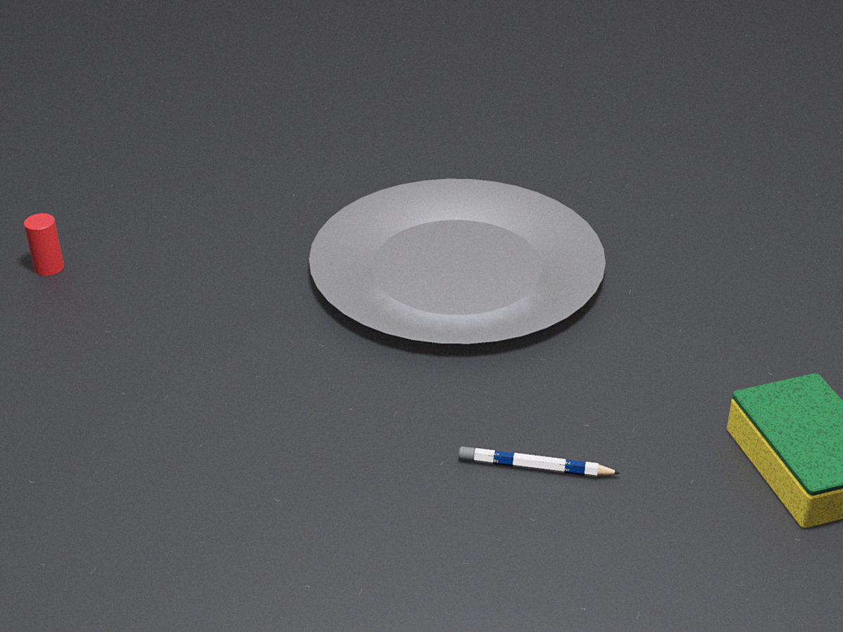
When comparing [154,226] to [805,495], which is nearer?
[805,495]

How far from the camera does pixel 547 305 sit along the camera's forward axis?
43.83 inches

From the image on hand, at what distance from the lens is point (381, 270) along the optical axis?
1171 mm

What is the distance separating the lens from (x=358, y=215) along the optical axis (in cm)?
122.8

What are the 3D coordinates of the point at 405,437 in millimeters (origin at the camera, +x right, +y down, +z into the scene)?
(-12, 93, 996)

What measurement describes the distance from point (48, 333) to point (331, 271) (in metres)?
0.247

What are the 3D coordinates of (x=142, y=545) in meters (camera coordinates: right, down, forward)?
(-0.194, 0.160, 0.907)

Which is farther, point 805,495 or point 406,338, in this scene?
point 406,338

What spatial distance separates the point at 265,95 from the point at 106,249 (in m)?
0.332

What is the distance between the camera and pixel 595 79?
1.484m

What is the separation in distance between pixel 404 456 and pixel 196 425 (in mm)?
166

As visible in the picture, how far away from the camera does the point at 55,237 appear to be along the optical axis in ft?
3.812

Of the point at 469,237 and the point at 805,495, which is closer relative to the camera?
the point at 805,495

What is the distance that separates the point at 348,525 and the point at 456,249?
1.167 ft

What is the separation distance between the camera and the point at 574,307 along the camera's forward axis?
3.620 ft

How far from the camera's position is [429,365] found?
3.500 ft

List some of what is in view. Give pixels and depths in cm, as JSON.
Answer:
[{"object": "pencil", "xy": [534, 462], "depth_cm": 96.1}, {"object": "cylinder", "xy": [43, 244], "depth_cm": 115.5}]

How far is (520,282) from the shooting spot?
115.4 cm
